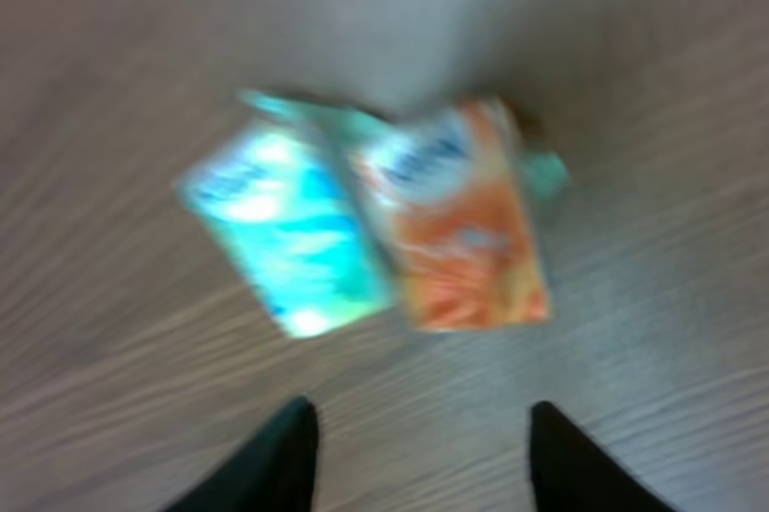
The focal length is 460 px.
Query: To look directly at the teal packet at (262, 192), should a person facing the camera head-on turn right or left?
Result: right
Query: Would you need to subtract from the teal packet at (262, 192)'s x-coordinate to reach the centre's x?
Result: no
